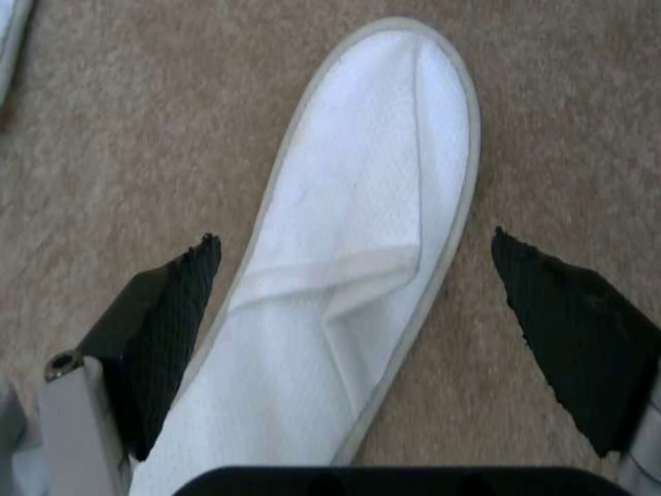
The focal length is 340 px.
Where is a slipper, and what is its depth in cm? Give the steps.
Location: (361, 219)
Edges: (248, 246), (421, 323)
Size in the image = √((421 - 248)² + (323 - 246)²) = 189 px
Real size ≈ 10.4 cm
Distance from the camera = focal length · real size / size in the image = 340 · 10.4 / 189 = 18.7 cm
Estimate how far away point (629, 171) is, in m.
0.21
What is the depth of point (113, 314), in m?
0.08
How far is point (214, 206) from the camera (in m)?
0.22
